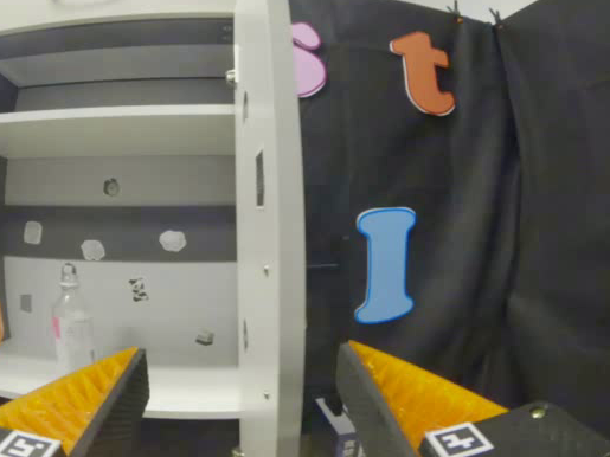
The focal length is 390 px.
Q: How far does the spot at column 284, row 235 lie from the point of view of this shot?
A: 0.192 metres
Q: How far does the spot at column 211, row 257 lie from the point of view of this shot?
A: 0.733 metres
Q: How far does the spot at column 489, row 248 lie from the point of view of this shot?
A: 0.858 metres
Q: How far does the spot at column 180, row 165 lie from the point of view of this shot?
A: 0.714 metres
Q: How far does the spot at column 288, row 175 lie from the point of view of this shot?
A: 0.193 metres
